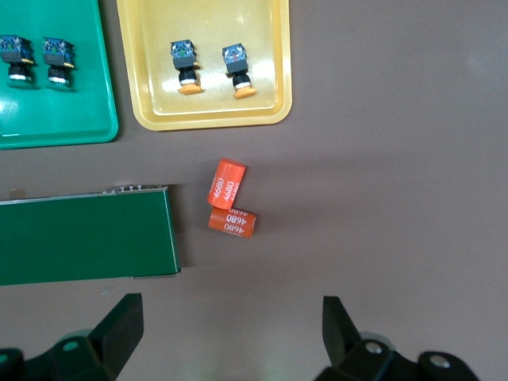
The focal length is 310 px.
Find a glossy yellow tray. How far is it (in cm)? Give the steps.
Position in the image: (216, 24)
Edge pixels: (127, 65), (290, 60)
Size in the image = √((290 − 127)² + (65 − 60)²) = 163 px
Physical size ≈ 26.4 cm
Distance = focal length × physical size / size in the image = 310 × 26.4 / 163 = 50.2 cm
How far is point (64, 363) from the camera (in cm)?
9.7
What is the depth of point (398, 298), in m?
0.619
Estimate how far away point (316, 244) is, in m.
0.593
